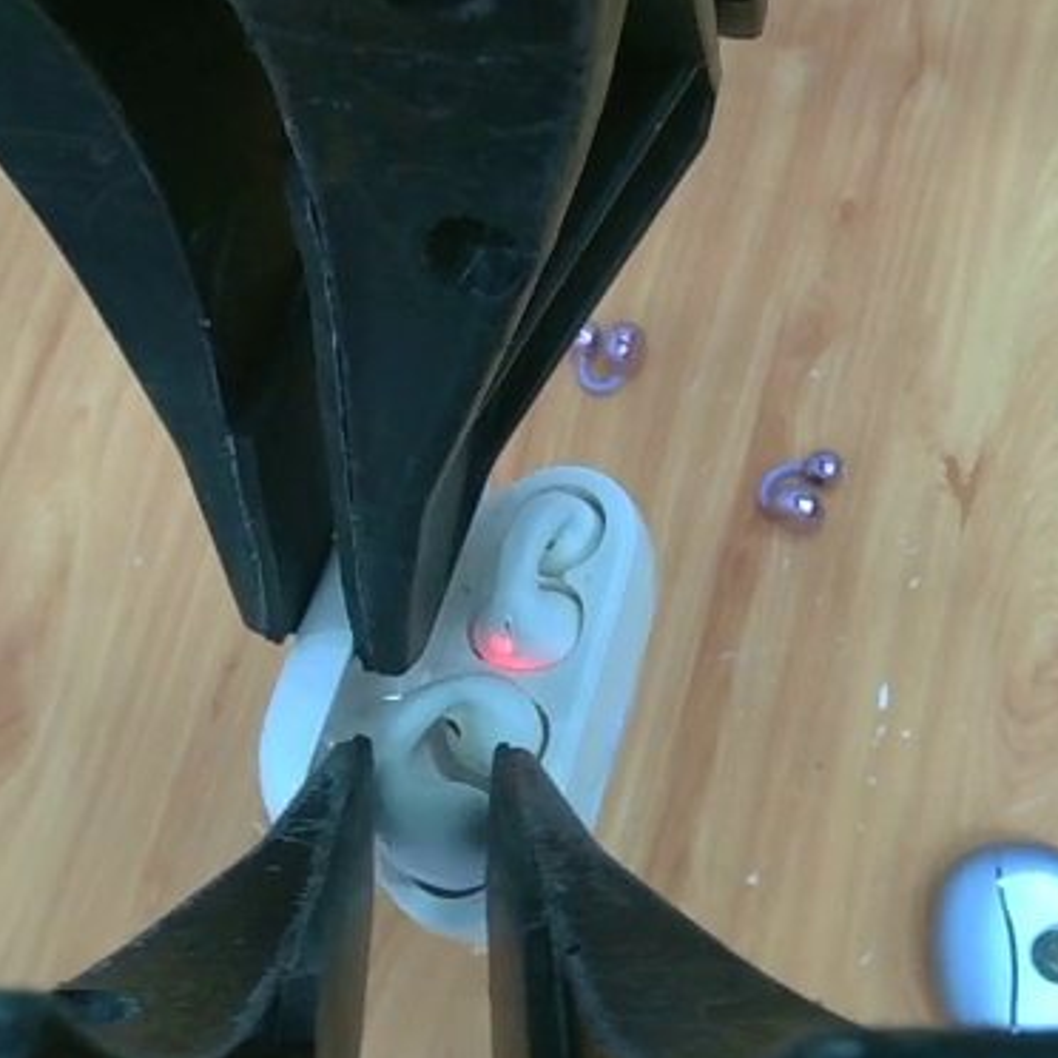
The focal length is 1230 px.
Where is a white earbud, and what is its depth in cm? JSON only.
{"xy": [524, 627], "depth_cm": 16.1}
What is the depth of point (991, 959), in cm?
33.2
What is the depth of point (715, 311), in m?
0.443
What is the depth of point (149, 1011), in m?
0.073
